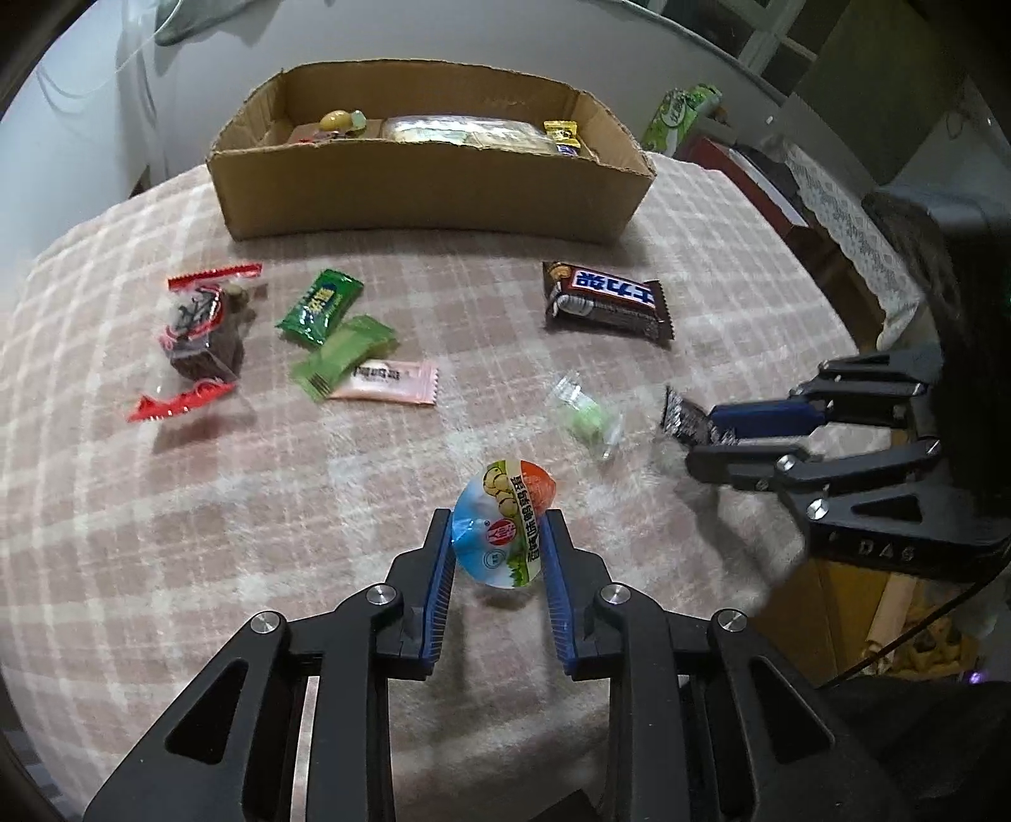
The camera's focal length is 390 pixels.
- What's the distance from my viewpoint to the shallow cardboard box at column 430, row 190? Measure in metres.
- About 0.174 m
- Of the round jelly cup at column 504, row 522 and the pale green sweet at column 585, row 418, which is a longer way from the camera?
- The pale green sweet
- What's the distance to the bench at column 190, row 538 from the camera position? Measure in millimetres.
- About 112 mm
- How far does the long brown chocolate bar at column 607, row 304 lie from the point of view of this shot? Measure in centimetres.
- About 18.6 cm
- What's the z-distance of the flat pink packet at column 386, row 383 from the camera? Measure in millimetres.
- About 157 mm
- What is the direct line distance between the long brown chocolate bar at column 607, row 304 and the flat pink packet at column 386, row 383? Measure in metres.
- About 0.114 m
